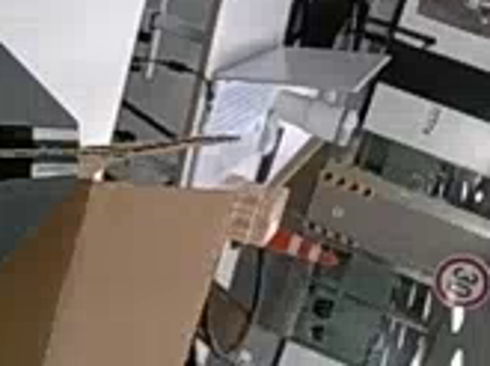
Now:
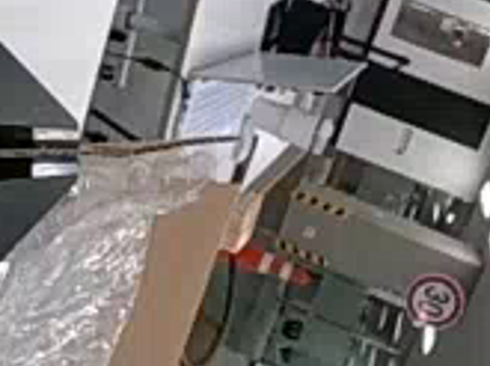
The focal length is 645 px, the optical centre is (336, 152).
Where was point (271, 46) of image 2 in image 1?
[294, 40]
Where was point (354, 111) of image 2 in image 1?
[381, 91]
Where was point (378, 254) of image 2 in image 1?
[406, 234]
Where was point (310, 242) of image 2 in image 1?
[339, 222]
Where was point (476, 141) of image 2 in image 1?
out of view
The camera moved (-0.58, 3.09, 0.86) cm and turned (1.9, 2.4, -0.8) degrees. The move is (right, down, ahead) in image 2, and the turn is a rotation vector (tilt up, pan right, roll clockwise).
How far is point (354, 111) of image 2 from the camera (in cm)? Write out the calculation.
Match in image 1: (381, 91)
Lens distortion: small
With the camera's turn undone = (381, 91) rotated by (-1.9, -2.4, 0.8) degrees = (355, 113)
Shift in y = 113 - 111 = 2 px, too small to triangulate
Estimated depth ≈ 1123.4 cm
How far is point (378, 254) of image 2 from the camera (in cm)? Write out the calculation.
Match in image 1: (406, 234)
Lens distortion: small
With the camera's turn undone = (406, 234) rotated by (-1.9, -2.4, 0.8) degrees = (378, 256)
Shift in y = 256 - 254 = 2 px, too small to triangulate
Estimated depth ≈ 839.0 cm
